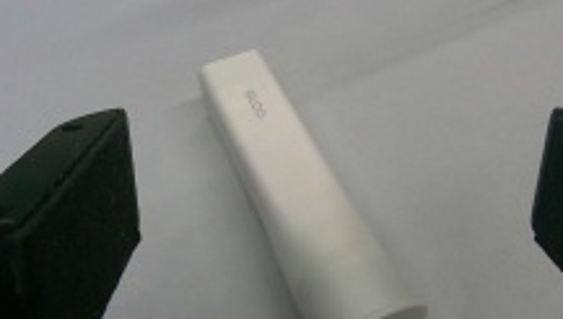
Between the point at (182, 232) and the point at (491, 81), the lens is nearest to the point at (182, 232).
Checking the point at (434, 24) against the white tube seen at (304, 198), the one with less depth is the white tube seen at (304, 198).
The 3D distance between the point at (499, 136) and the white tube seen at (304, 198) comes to 7.3 centimetres.
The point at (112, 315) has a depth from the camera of 14.4 centimetres.
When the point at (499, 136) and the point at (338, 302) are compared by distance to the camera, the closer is the point at (338, 302).
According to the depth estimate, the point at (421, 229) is 15.5 centimetres from the camera.
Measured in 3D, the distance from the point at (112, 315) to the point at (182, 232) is 2.8 centimetres.
